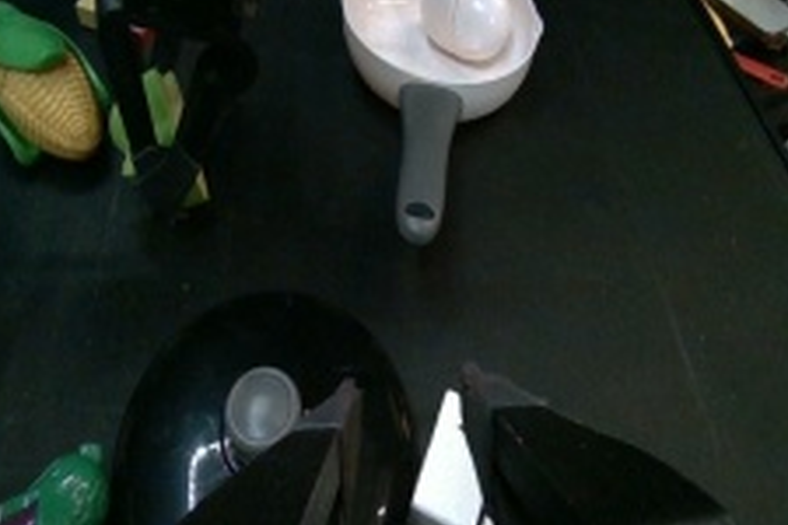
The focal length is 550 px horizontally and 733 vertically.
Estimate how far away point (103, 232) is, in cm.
27.3
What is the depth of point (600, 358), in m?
0.27
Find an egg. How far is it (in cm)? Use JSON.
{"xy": [439, 19], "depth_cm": 32.3}
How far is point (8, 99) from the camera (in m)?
0.27
